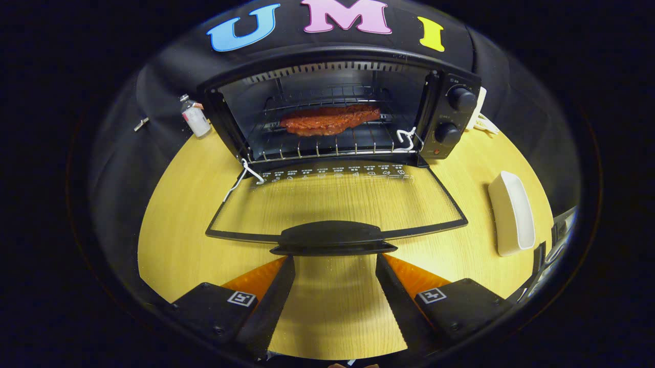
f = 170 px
[INFO] d(pixel <440, 180>, pixel <201, 253>) (cm): 38.6
[INFO] pixel <231, 172> depth (from camera) (cm): 26.8
[INFO] nearest to cam (pixel <461, 262>|pixel <440, 180>): pixel <461, 262>
[INFO] distance pixel <295, 178> to pixel <305, 247> (cm): 13.0
